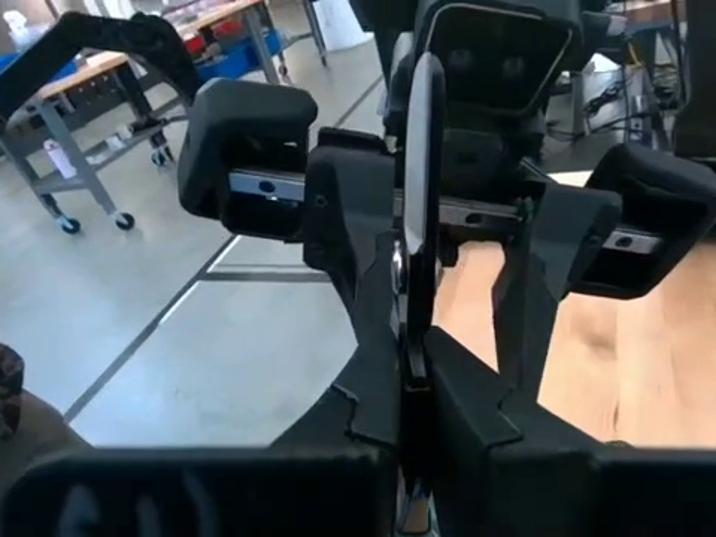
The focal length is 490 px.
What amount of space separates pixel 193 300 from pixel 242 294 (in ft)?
0.887

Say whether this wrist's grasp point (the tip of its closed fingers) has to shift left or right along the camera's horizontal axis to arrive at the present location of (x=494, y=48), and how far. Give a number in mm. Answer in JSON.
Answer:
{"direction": "right", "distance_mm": 33}

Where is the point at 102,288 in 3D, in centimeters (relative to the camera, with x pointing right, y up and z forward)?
(-145.4, -11.5, 276.3)

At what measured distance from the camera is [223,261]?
264.6cm

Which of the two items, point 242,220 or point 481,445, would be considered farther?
point 242,220

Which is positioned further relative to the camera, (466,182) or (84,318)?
(84,318)

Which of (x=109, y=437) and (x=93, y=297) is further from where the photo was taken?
(x=93, y=297)

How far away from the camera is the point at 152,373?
2.040 meters

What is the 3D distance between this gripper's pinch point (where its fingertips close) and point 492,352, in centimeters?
45.7

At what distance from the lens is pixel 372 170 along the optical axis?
0.534ft

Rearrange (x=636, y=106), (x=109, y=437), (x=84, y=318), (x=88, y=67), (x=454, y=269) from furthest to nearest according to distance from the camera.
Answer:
(x=88, y=67) → (x=84, y=318) → (x=636, y=106) → (x=109, y=437) → (x=454, y=269)

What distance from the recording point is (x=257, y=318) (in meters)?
2.145

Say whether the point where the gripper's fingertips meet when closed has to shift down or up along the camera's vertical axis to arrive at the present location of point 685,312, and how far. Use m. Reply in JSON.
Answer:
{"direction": "down", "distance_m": 0.029}

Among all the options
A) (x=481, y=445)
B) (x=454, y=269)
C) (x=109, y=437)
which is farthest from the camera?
(x=109, y=437)

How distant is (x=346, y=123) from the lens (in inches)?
143.63

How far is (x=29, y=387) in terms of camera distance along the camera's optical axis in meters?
2.193

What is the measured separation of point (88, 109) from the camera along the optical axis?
353.9 centimetres

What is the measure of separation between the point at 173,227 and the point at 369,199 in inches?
128.69

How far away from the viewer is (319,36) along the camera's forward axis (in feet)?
17.182

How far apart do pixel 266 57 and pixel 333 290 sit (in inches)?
128.78

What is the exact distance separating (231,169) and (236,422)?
1.656m

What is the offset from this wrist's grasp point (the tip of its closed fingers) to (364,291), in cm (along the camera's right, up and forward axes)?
(-1.0, 1.1, 3.6)

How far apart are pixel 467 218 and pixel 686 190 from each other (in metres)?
0.077

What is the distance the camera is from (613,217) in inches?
6.50

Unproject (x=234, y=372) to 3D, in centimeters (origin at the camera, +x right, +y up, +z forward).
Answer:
(-48.2, -40.6, 190.6)

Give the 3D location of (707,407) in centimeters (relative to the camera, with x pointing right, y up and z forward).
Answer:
(30.6, -12.2, 41.6)

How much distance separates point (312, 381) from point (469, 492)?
1.733 m
